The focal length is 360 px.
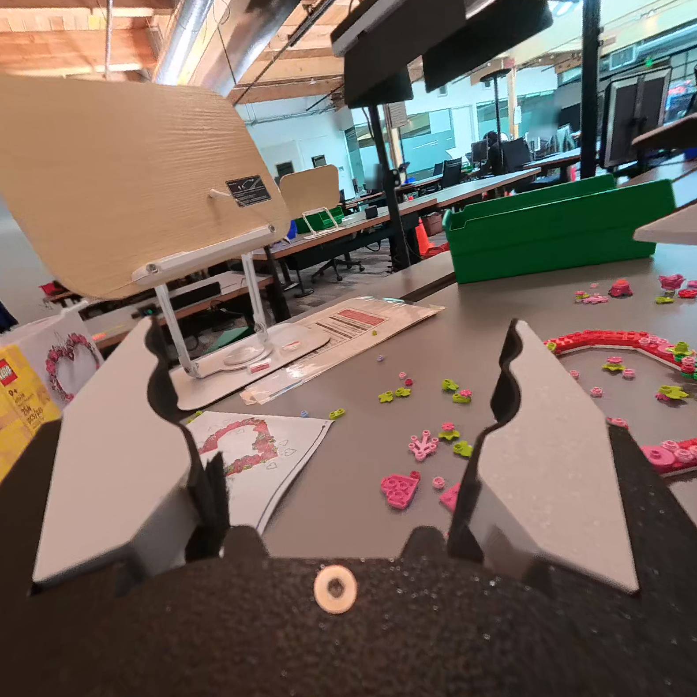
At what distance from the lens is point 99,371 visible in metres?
0.092

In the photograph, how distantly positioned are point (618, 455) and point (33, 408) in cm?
41.3

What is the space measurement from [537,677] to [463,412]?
0.889ft

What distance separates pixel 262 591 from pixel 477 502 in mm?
43

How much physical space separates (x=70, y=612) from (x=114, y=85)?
548 millimetres

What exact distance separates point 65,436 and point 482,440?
0.091 m

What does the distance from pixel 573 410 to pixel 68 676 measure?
102 mm

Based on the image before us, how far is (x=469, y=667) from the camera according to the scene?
0.146ft

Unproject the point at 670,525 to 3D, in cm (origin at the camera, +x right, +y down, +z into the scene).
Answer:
(5.5, 3.1, 6.5)

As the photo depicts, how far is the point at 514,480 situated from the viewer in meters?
0.071

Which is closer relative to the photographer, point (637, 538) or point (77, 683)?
point (77, 683)

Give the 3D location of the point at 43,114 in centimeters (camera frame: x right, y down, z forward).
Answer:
(-31.1, -23.7, 34.0)

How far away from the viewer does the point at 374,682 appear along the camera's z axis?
43mm

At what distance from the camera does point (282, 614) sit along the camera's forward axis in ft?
0.155

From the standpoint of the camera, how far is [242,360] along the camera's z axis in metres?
0.494

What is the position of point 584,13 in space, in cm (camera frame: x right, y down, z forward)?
(76.6, -109.5, 118.2)

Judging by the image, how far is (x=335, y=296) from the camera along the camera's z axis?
375.9 cm

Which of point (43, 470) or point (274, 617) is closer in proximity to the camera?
point (274, 617)

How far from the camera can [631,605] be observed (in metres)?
0.055

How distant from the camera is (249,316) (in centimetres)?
195.7

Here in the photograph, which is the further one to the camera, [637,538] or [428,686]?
[637,538]
